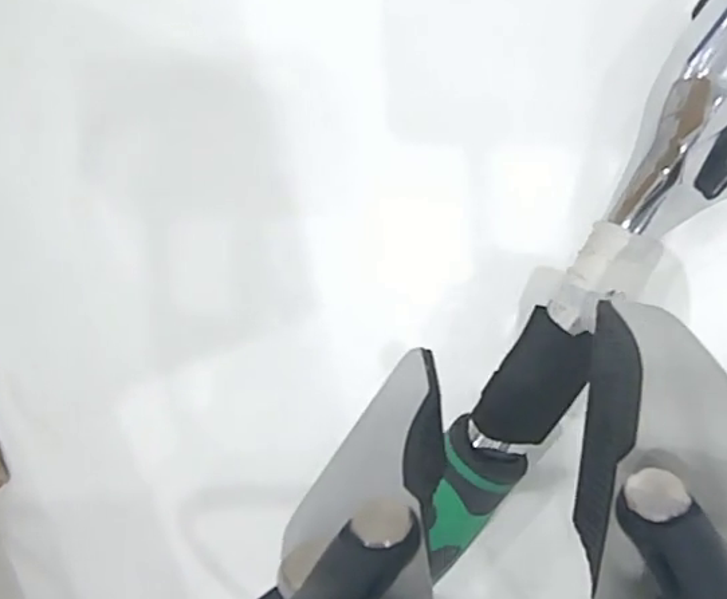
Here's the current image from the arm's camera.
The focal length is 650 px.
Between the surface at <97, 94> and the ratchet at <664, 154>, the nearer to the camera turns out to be the ratchet at <664, 154>.
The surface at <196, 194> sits 7.6 inches from the camera.
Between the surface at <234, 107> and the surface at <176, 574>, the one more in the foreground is the surface at <234, 107>.
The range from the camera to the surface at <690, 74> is 4.3 inches.
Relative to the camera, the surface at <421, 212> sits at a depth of 6.5 inches.
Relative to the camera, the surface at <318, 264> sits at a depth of 7.2 inches.
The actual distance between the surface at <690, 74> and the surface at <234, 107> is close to 4.6 inches.
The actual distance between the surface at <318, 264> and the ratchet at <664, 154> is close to 3.9 inches.
